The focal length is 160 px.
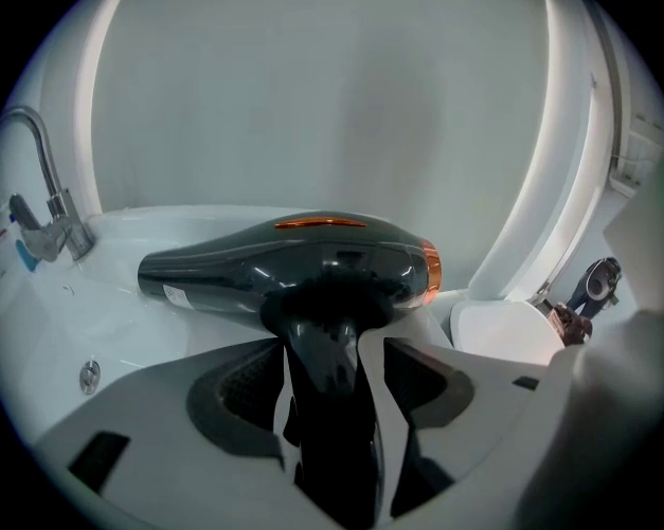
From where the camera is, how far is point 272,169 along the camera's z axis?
0.28 metres

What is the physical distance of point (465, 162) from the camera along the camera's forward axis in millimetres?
312

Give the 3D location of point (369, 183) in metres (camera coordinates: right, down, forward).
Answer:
(0.083, -0.183, 0.329)

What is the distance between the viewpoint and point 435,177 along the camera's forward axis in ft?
1.10

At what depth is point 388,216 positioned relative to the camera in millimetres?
390

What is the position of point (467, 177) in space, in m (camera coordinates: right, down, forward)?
(0.388, -0.252, 0.339)

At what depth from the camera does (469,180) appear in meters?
0.35

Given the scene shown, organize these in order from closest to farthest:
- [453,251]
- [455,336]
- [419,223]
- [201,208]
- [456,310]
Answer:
[201,208] < [455,336] < [456,310] < [419,223] < [453,251]

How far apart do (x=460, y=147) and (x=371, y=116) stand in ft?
0.84

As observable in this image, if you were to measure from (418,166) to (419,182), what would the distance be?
40 millimetres

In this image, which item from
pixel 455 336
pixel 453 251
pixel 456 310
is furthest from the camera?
pixel 453 251

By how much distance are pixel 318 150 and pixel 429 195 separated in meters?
0.30

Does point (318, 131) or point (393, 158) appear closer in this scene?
point (318, 131)

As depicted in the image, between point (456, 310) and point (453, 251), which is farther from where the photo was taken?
point (453, 251)

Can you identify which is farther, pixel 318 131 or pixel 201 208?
pixel 318 131

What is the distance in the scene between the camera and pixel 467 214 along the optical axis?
42.4 cm

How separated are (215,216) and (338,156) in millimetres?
253

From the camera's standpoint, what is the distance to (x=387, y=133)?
0.26m

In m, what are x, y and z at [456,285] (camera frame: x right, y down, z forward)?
(0.652, 0.108, 0.707)

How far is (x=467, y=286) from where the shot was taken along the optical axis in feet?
2.46

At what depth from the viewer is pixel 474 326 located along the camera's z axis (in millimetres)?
360

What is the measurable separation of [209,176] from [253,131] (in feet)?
0.42

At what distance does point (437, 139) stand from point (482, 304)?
54.4 cm
